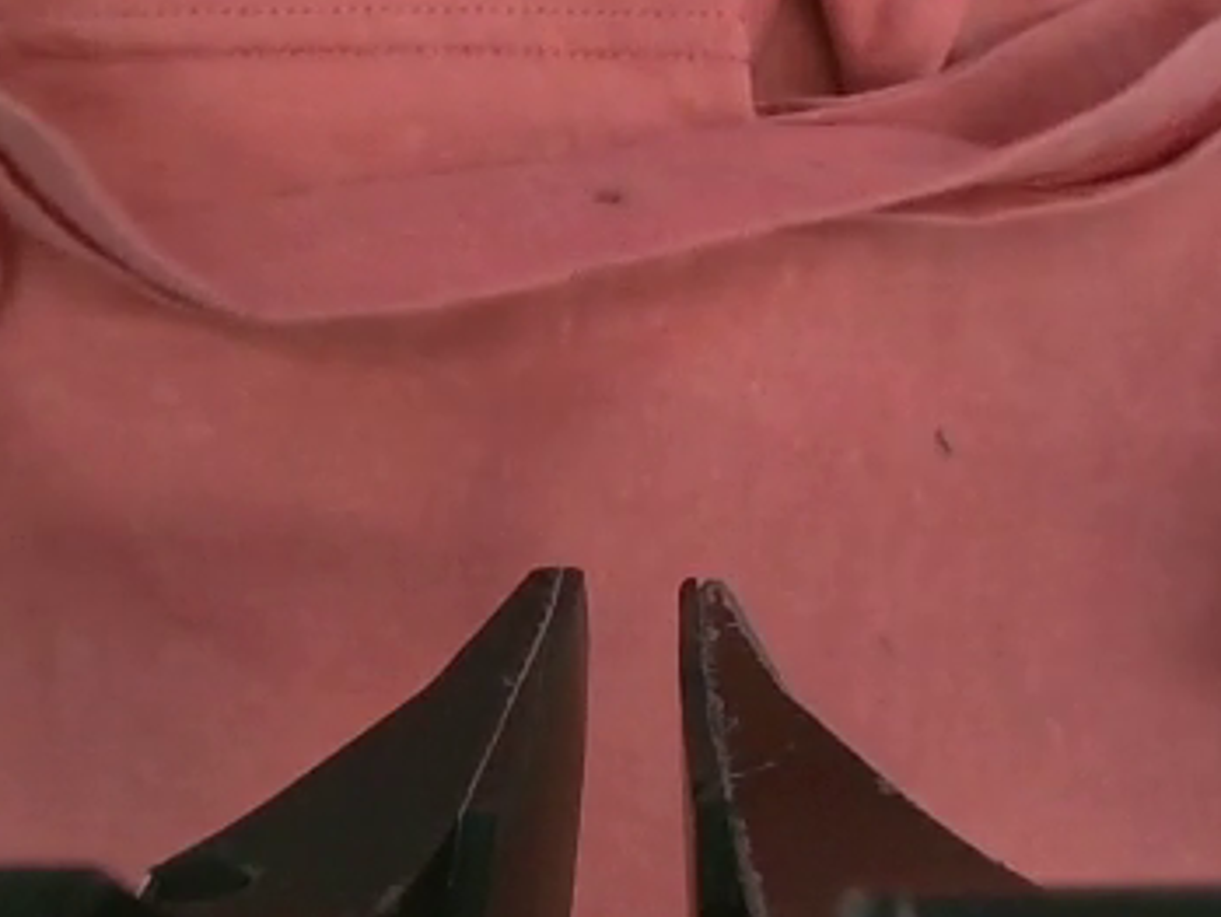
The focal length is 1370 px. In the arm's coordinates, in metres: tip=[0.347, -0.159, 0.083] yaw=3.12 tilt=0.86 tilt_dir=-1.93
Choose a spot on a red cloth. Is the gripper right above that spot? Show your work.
Red cloth: pixel (376, 190)
Going straight down, the gripper lands at: (482, 513)
Gap right in the image ≈ -0.016 m
Gap up in the image ≈ 0.049 m
Image right, in the arm's axes = (cos(yaw), sin(yaw)) = (cos(3.12), sin(3.12)) = (-1.000, 0.022)
Image up, in the arm's axes = (-sin(yaw), cos(yaw)) = (-0.022, -1.000)
Move = gap right * image right + gap up * image up = -0.016 * (-1.000, 0.022) + 0.049 * (-0.022, -1.000) = (0.015, -0.049) m
Target = tip + move = (0.347, -0.159) + (0.015, -0.049) = (0.362, -0.208) m
Distance to move = sqrt(0.015^2 + (-0.049)^2) = 0.051 m
Lined up (within 0.02 m)? 0.051 >= 0.02, so no
